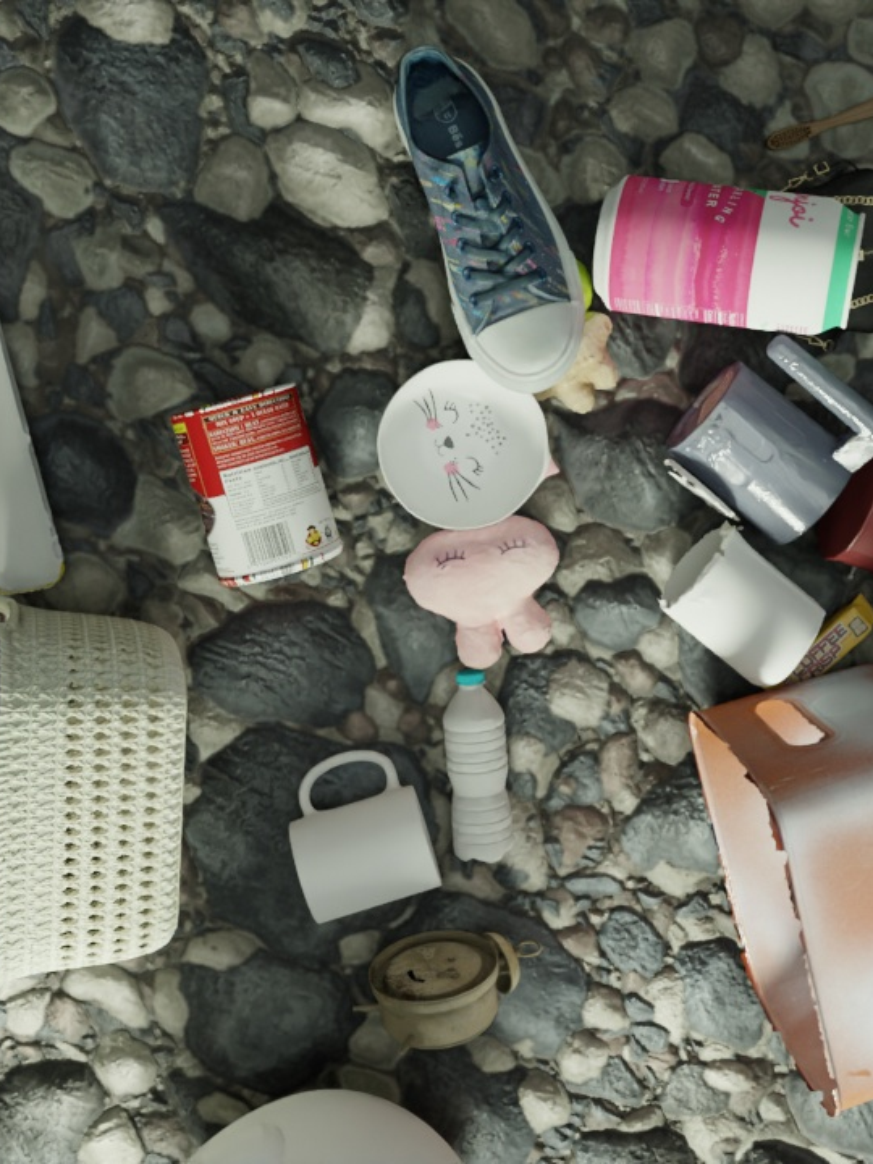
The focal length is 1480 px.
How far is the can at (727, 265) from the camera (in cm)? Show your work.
Endpoints: (594, 239), (857, 269)
Physical span: about 17.4 cm
Apparent span = sqrt((857 - 594)^2 + (269 - 239)^2) = 265 px
Distance from the camera = focal length * physical span / apparent span = 1480 * 17.4 / 265 = 97.2 cm
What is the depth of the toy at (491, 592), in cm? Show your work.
Endpoints: (403, 571), (555, 571)
Physical span: about 10.6 cm
Apparent span = 555 - 403 = 152 px
Distance from the camera = focal length * physical span / apparent span = 1480 * 10.6 / 152 = 103.2 cm
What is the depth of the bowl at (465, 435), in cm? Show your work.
Endpoints: (376, 445), (549, 445)
Physical span: about 11.8 cm
Apparent span = 549 - 376 = 173 px
Distance from the camera = focal length * physical span / apparent span = 1480 * 11.8 / 173 = 100.9 cm
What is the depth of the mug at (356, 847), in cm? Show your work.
Endpoints: (333, 755), (379, 906)
Physical span: about 11.2 cm
Apparent span = sqrt((379 - 333)^2 + (906 - 755)^2) = 158 px
Distance from the camera = focal length * physical span / apparent span = 1480 * 11.2 / 158 = 104.9 cm
